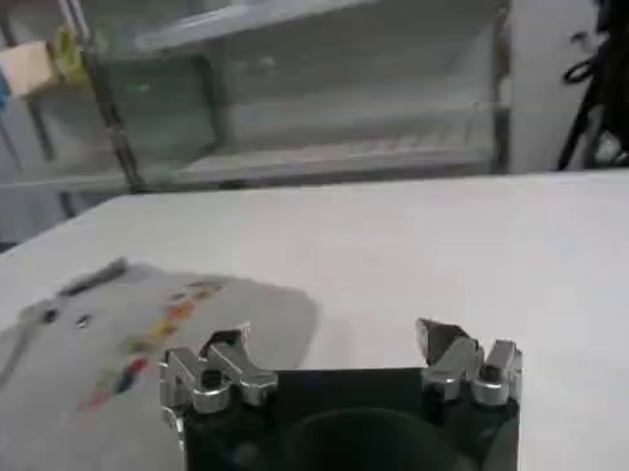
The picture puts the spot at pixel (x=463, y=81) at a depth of 1210 millimeters.
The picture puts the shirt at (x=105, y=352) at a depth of 322 millimeters.
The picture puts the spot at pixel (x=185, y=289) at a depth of 374 millimeters.
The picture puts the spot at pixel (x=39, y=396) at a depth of 306 millimeters.
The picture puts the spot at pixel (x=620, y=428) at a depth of 215 millimeters.
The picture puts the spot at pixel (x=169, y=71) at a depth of 1352 millimeters.
